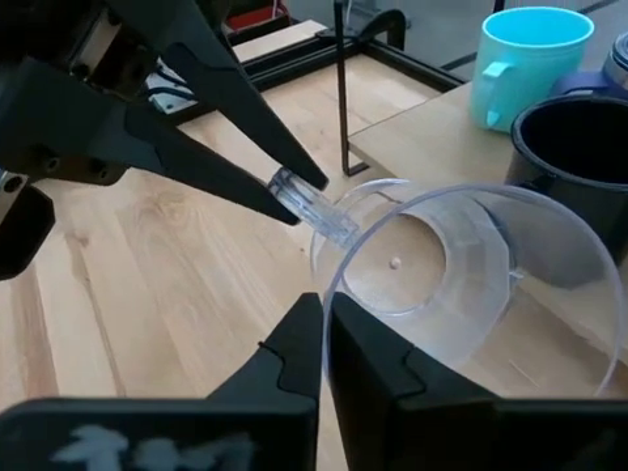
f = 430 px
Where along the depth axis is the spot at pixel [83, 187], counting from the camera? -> 19.4 in
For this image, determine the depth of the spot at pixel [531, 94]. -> 14.9 in
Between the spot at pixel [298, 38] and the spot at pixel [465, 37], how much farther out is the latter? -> 73.8 in
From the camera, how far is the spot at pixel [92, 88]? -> 4.0 in
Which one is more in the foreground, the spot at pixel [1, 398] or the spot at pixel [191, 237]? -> the spot at pixel [1, 398]
